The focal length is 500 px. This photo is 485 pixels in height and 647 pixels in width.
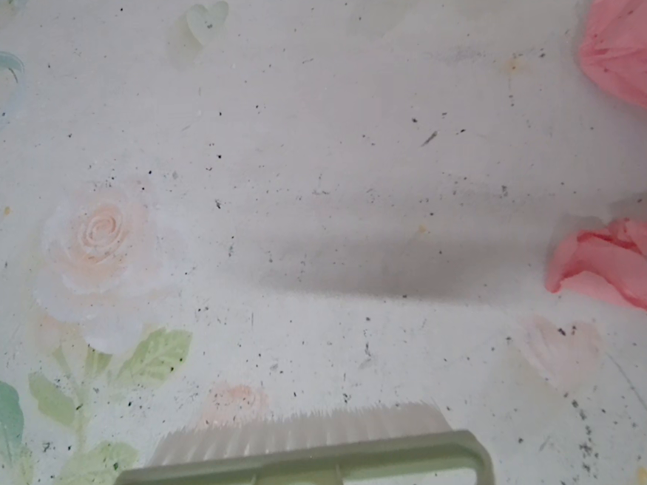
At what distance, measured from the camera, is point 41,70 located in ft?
1.240

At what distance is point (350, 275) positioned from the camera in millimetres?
281

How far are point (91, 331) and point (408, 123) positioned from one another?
0.763ft

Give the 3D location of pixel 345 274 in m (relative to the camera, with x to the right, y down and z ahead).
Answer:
(0.011, 0.017, 0.282)

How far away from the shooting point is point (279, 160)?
0.309m

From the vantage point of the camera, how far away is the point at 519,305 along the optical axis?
0.844 ft

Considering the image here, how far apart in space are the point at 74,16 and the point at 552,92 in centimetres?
35.2

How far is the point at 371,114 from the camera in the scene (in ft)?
0.985

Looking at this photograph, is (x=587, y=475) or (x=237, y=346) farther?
(x=237, y=346)

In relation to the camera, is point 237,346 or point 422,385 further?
point 237,346

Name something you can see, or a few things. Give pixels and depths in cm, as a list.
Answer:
- smaller pink scrap [617, 269]: 23.6 cm
- brush [292, 451]: 11.4 cm

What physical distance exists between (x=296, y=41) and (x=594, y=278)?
8.60 inches

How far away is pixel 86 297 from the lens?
32.0cm

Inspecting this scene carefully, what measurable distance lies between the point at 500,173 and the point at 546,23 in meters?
0.088

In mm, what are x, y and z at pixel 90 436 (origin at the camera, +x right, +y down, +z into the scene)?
(-143, 111, 297)

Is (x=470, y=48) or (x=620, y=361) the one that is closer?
(x=620, y=361)

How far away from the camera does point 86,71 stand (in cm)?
36.6

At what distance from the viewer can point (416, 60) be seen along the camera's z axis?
0.301 meters
